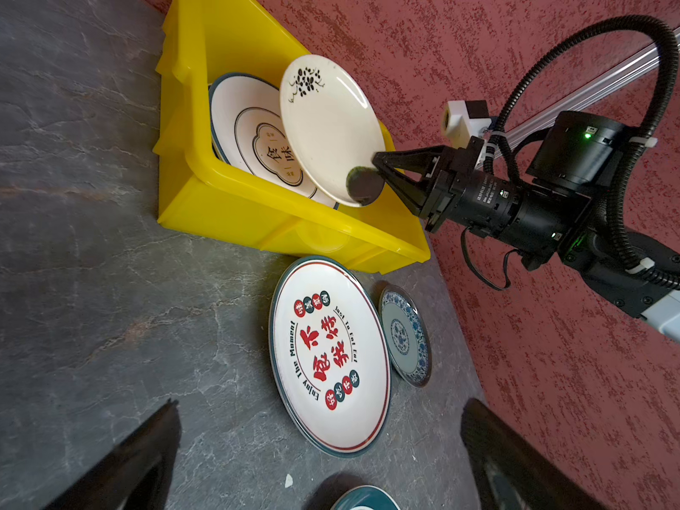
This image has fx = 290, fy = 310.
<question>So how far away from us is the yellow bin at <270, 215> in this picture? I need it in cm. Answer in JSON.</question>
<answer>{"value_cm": 24.3}</answer>
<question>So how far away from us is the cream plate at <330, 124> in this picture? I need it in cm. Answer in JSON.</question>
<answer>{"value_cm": 30.8}</answer>
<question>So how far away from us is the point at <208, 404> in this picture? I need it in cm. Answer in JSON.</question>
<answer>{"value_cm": 21.4}</answer>
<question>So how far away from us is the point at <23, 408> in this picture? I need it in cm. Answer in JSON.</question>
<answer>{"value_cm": 14.1}</answer>
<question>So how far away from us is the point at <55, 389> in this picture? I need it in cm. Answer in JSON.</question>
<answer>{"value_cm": 15.3}</answer>
